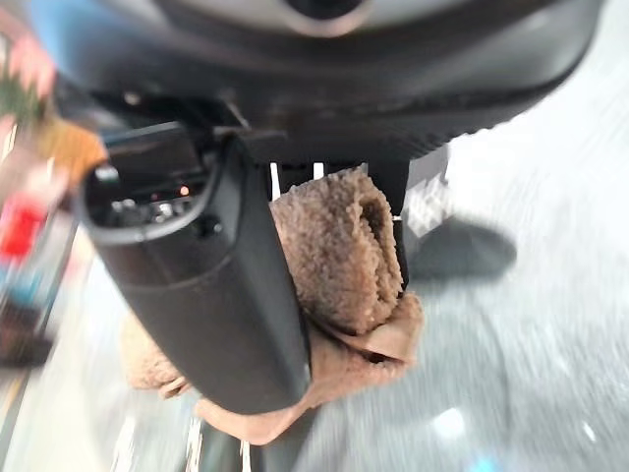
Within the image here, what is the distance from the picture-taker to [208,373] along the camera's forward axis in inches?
3.03

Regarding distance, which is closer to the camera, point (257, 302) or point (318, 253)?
point (257, 302)

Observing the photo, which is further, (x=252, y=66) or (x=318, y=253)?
(x=318, y=253)

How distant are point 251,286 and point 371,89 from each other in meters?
0.045

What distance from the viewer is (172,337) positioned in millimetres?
68

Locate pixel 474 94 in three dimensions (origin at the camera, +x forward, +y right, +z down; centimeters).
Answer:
(5.2, 2.8, -2.6)

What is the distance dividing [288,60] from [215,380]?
0.251ft

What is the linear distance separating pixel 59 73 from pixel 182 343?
56 millimetres

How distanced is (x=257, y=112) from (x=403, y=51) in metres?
0.027

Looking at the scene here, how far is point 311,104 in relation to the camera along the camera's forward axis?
0.179ft

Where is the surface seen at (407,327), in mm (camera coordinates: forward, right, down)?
(106, 34, 30)

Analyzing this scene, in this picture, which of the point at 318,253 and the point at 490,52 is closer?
the point at 490,52

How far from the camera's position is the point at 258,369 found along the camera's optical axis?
8.0 centimetres

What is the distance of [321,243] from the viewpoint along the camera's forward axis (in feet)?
0.327

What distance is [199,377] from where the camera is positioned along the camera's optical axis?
0.255 ft

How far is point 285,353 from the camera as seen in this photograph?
0.270 feet

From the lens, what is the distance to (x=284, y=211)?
106 millimetres

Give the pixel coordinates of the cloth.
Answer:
(339,256)
